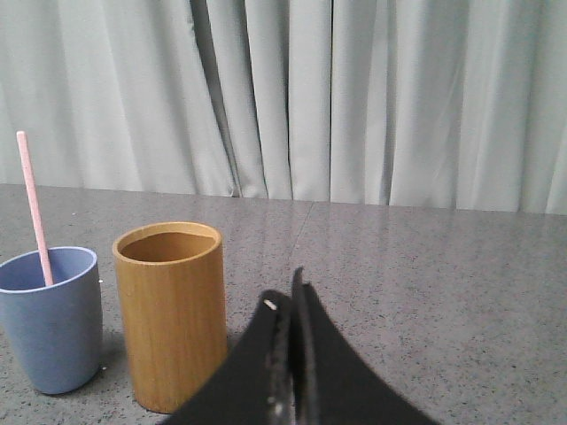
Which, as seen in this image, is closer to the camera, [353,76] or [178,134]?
[353,76]

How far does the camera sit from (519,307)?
0.477 m

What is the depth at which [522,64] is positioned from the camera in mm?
677

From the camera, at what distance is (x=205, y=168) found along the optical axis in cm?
86.2

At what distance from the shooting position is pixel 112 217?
2.491 ft

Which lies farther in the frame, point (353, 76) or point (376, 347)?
point (353, 76)

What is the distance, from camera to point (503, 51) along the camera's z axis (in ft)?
2.198

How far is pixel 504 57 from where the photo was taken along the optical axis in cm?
67.3

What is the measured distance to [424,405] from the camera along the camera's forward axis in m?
0.348

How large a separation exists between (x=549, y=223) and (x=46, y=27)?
3.125 ft

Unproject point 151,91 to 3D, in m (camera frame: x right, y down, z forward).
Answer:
(-0.242, -0.207, 0.820)

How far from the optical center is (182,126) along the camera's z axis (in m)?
0.844

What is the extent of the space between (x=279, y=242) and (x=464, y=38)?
1.442 feet

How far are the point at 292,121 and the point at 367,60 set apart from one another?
16.3 centimetres

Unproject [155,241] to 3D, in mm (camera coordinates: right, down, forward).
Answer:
(-107, 33, 373)

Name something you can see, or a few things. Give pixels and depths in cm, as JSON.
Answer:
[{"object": "folded curtain", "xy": [372, 98], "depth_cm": 75.4}]

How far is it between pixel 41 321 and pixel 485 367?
36.9 cm
